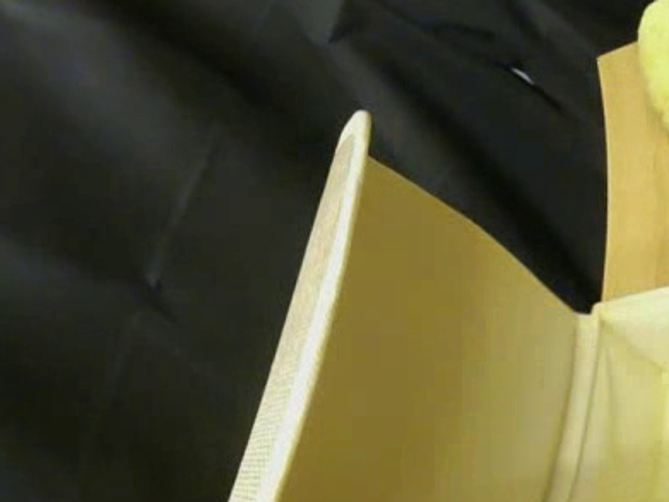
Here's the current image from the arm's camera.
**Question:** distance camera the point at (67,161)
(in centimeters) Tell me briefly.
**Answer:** Looks like 60.6 cm.

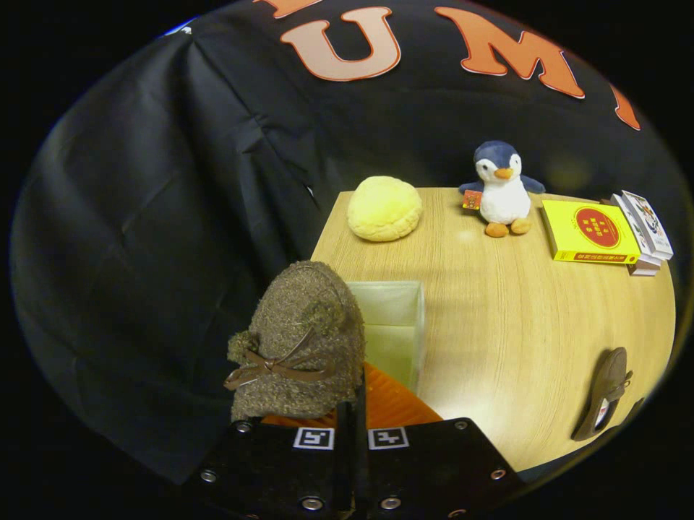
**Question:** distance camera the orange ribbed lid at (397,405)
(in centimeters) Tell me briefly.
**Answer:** Looks like 8.7 cm.

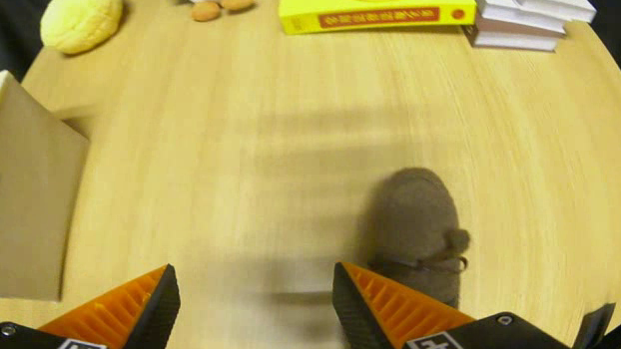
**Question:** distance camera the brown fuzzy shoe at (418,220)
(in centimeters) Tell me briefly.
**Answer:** Looks like 24.2 cm.

